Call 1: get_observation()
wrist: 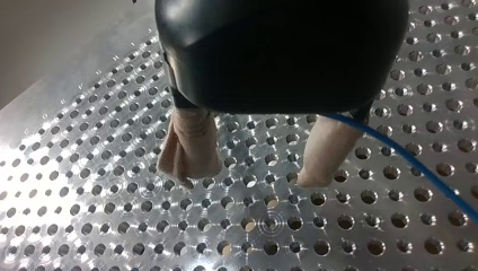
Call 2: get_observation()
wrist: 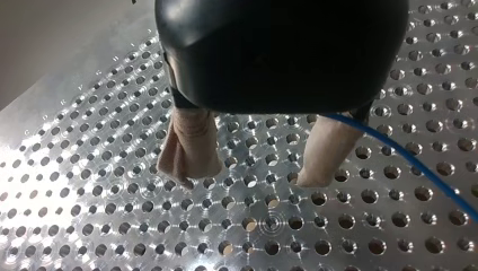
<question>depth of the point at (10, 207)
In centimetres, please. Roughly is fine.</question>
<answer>26</answer>
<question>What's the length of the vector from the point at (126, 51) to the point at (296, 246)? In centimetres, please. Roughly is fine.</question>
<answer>23</answer>
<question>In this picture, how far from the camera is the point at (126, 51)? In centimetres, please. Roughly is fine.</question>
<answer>31</answer>
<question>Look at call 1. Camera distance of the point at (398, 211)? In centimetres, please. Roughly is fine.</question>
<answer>19</answer>
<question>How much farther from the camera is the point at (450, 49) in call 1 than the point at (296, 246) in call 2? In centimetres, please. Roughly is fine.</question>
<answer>4</answer>
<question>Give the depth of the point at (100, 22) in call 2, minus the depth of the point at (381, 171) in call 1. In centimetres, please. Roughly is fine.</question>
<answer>16</answer>
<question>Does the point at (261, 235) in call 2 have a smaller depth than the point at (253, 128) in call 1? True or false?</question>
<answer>True.</answer>
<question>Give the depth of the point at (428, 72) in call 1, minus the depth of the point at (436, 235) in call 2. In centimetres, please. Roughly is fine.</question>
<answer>5</answer>
